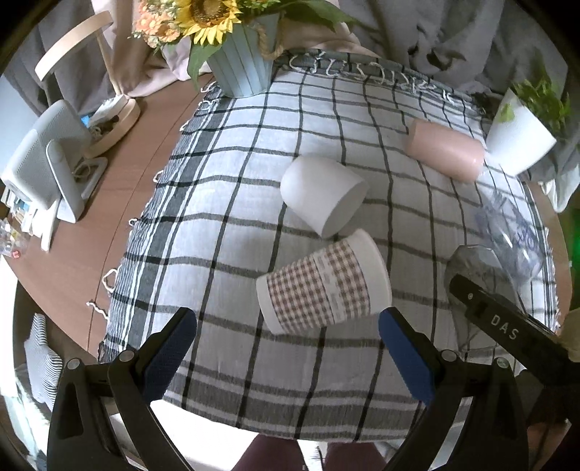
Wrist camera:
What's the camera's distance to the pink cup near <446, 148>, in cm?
approximately 21.5 cm
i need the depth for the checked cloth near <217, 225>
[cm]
approximately 23.7 cm
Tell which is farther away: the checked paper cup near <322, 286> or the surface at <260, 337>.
the surface at <260, 337>
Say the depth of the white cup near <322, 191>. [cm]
approximately 17.8 cm
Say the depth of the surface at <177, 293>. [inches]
approximately 8.3 in
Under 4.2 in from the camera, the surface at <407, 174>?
no
